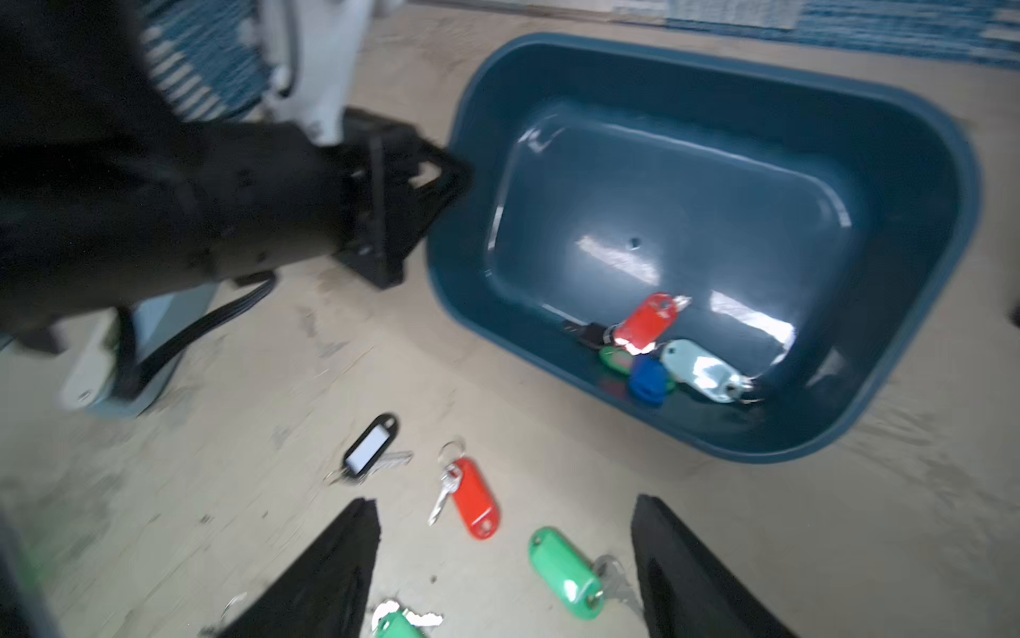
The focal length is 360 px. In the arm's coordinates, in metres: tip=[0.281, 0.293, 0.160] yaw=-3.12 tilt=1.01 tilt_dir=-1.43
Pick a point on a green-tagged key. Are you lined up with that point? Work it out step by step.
Green-tagged key: at (563, 572)
Where the gripper would land if it went straight down: (547, 533)
Error right in the picture ≈ 0.009 m
Error up in the picture ≈ -0.017 m
Picture right, in the arm's axes = (cos(yaw), sin(yaw)) = (cos(-3.12), sin(-3.12)) = (-1.000, -0.022)
Picture up, in the arm's axes = (-sin(yaw), cos(yaw)) = (0.022, -1.000)
Move = error right × picture right + error up × picture up = 0.009 × (-1.000, -0.022) + (-0.017) × (0.022, -1.000) = (-0.009, 0.017) m
Target = tip + move = (0.281, 0.293) + (-0.009, 0.017) = (0.272, 0.310) m
Length of the move = √((-0.009)² + 0.017²) = 0.019 m
Lined up (within 0.02 m)? 0.019 < 0.02, so yes
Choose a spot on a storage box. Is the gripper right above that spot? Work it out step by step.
Storage box: at (717, 93)
Where the gripper would land if it went straight down: (547, 533)
Error right in the picture ≈ 0.105 m
Error up in the picture ≈ 0.180 m
Picture right, in the arm's axes = (cos(yaw), sin(yaw)) = (cos(-3.12), sin(-3.12)) = (-1.000, -0.022)
Picture up, in the arm's axes = (-sin(yaw), cos(yaw)) = (0.022, -1.000)
Move = error right × picture right + error up × picture up = 0.105 × (-1.000, -0.022) + 0.180 × (0.022, -1.000) = (-0.101, -0.182) m
Target = tip + move = (0.281, 0.293) + (-0.101, -0.182) = (0.180, 0.111) m
Length of the move = √((-0.101)² + (-0.182)²) = 0.208 m
Lined up (within 0.02 m)? 0.208 ≥ 0.02, so no
